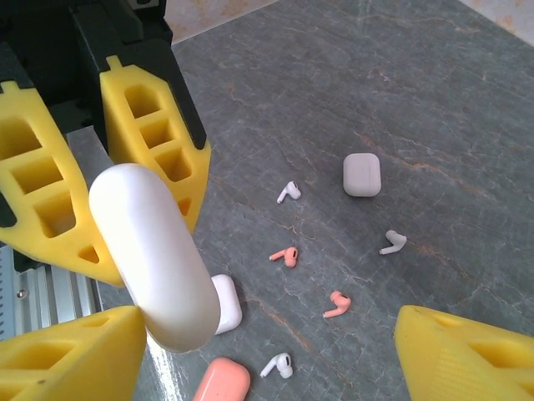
(1) Ranking the pink case at <222, 382> and the white case at <362, 175> by distance from the camera, which comes out farther?
Solution: the white case
(2) Is the white case at <362, 175>'s width bigger than 2 centimetres?
Solution: yes
(3) Give the 3D distance separating the pink case at <222, 382> and the white case at <362, 175>. Measure in centimetres.
Solution: approximately 27 centimetres
